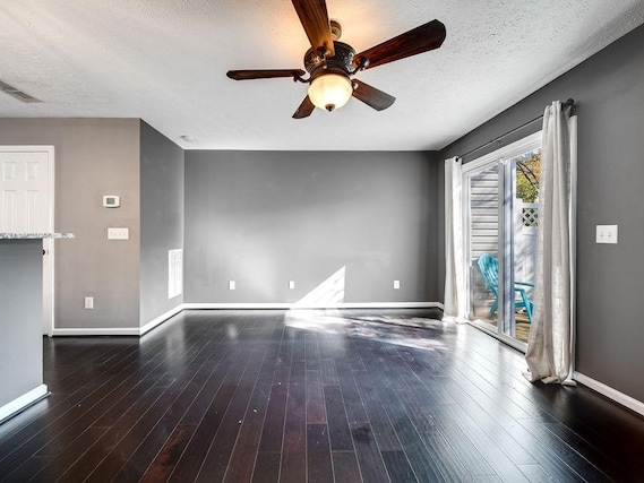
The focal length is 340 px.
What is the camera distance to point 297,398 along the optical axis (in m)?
2.35

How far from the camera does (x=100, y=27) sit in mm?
2104

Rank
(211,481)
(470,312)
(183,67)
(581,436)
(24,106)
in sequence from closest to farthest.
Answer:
(211,481), (581,436), (183,67), (24,106), (470,312)

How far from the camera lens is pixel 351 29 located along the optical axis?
2.21 m

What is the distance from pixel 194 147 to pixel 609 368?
524cm

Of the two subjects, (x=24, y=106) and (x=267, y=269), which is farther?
(x=267, y=269)

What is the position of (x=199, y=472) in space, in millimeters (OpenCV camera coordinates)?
(-586, 1101, 1595)

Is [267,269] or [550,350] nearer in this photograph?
[550,350]

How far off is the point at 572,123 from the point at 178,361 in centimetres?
383

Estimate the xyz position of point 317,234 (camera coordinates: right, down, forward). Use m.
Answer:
(-0.08, -0.10, 5.29)

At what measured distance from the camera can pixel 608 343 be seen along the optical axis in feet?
8.15

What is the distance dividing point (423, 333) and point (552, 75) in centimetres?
278

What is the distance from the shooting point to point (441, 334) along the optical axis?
398cm

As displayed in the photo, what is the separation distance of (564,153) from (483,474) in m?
2.37

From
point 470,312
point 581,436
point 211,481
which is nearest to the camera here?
point 211,481

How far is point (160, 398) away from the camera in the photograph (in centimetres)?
232

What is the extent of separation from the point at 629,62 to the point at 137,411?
3.96m

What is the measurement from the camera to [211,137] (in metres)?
4.50

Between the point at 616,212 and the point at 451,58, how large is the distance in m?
1.59

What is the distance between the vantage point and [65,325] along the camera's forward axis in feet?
12.3

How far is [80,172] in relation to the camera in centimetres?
374

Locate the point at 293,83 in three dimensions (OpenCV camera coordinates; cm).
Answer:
(-25, -134, 287)

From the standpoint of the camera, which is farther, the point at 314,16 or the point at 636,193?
the point at 636,193
